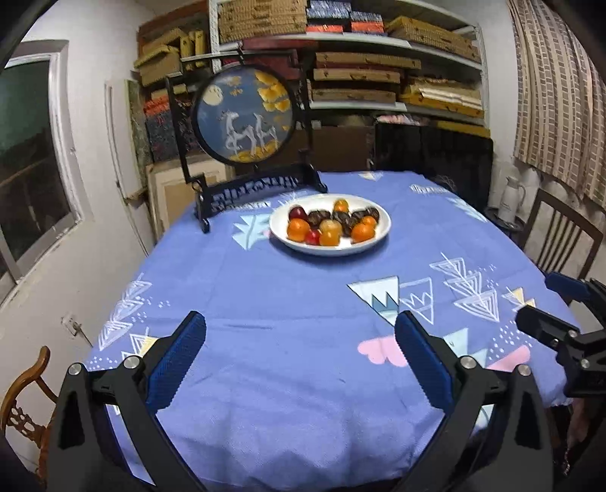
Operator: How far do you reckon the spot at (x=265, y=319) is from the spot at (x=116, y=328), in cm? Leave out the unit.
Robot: 26.3
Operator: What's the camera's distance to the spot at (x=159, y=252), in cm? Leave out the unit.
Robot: 48.6
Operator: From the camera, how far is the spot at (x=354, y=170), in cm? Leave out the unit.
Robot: 141.1
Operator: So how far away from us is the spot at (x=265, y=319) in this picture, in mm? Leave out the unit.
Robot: 317
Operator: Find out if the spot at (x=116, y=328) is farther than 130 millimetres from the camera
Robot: Yes
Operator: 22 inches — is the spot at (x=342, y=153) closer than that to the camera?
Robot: No
